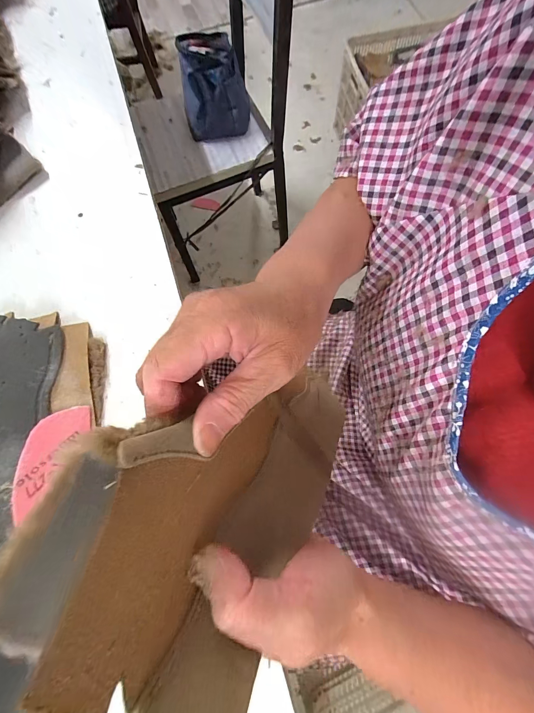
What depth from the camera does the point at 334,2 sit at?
169.5 centimetres

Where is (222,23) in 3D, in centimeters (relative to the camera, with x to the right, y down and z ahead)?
(-24.6, -182.1, 167.9)

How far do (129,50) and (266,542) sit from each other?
7.366 feet

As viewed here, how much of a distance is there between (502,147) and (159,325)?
331 millimetres

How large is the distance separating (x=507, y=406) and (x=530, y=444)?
2.6cm

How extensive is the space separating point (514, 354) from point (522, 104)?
138 mm

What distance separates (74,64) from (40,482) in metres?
0.677

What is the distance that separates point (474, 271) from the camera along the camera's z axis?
0.189 metres

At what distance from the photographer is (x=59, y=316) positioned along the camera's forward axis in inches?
14.54

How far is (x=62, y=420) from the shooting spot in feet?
0.995

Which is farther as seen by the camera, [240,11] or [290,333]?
[240,11]

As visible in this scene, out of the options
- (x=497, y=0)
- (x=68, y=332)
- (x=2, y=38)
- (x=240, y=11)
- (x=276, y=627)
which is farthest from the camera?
(x=240, y=11)

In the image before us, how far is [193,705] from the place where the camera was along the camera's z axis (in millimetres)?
114

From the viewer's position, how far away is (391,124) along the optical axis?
247 millimetres

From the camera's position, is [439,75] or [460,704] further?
[439,75]

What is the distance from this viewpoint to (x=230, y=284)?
1.225m

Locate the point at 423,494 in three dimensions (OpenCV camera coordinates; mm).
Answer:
(111, 98, 218)

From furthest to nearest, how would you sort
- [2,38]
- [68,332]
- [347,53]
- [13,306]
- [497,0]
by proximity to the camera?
[347,53]
[2,38]
[13,306]
[68,332]
[497,0]

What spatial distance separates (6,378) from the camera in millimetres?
304

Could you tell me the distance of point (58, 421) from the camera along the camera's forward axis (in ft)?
0.990

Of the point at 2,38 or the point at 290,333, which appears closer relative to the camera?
the point at 290,333

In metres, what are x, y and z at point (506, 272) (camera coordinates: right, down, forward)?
(0.134, -0.047, 0.172)

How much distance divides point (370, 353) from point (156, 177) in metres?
0.821
